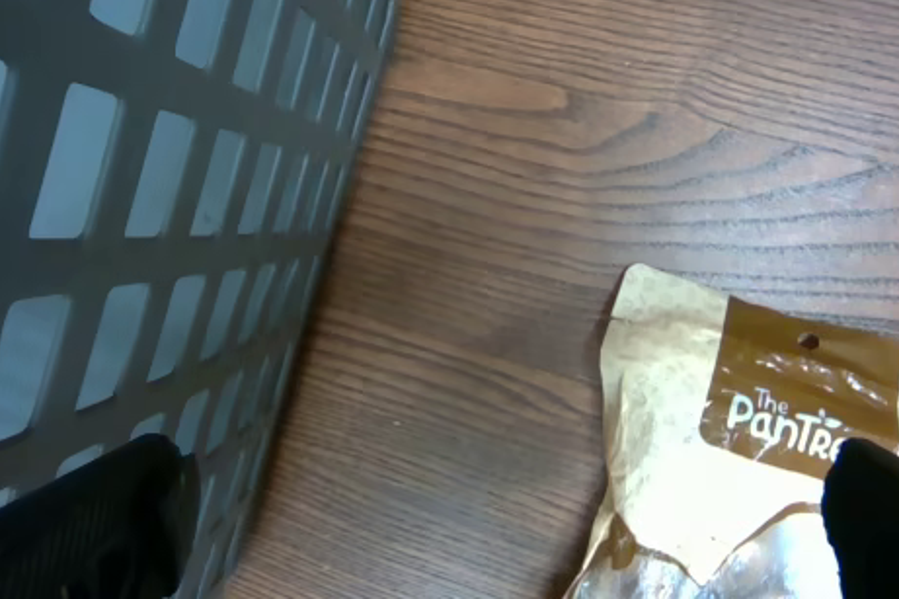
<question>Looking at the image, does the grey basket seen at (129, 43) sit to the right of the end effector? Format: JSON</question>
<answer>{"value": false}</answer>
<question>What advance is still needed to bring the fingertips level with the brown snack bag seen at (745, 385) (centimetres)? Format: JSON</question>
<answer>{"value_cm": 12.4}</answer>
<question>If the gripper were to line up with the brown snack bag, would it shift left or right? Format: JSON</question>
<answer>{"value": "right"}</answer>
